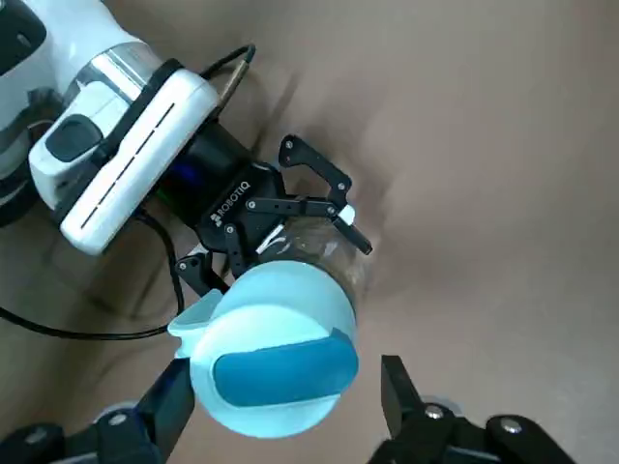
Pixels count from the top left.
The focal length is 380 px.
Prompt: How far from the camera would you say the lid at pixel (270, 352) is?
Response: approximately 0.131 meters

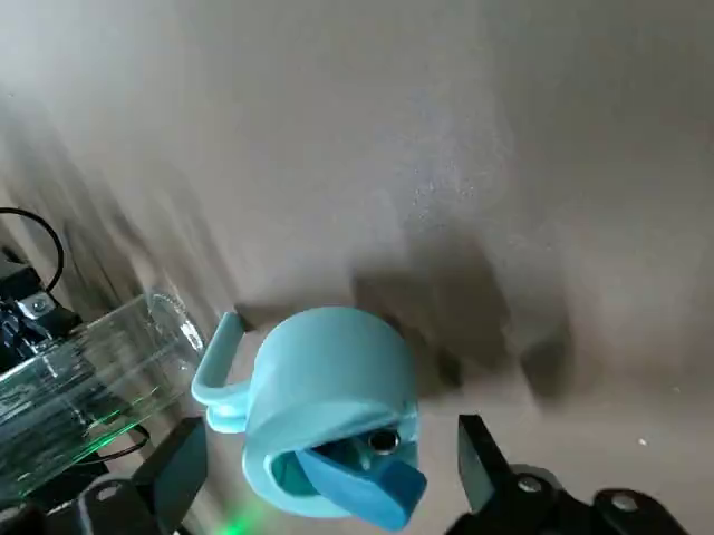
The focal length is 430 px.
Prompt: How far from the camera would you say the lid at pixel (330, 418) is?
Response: approximately 0.130 meters

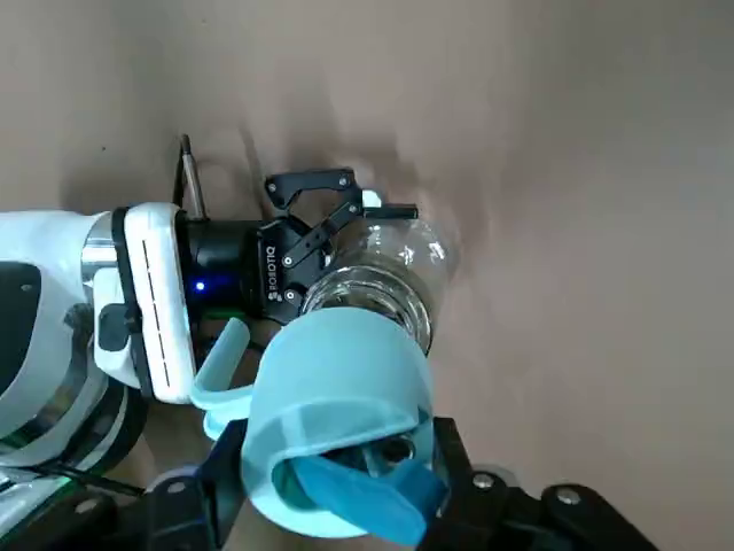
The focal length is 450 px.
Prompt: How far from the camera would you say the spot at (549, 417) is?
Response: approximately 0.369 meters

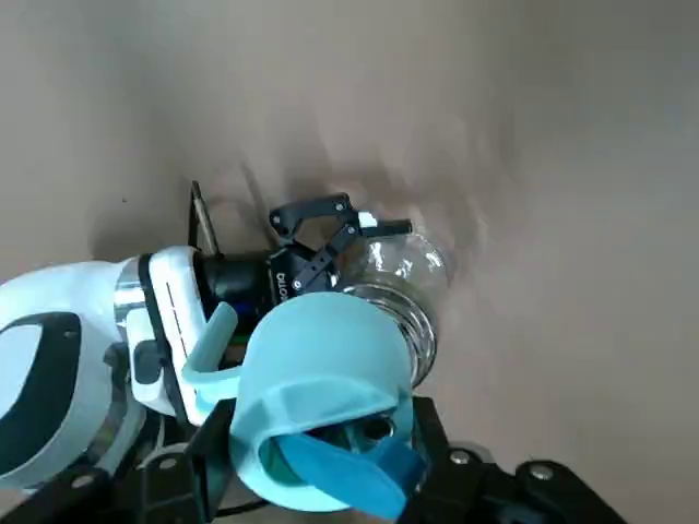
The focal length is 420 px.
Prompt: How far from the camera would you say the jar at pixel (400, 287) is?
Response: approximately 0.321 meters

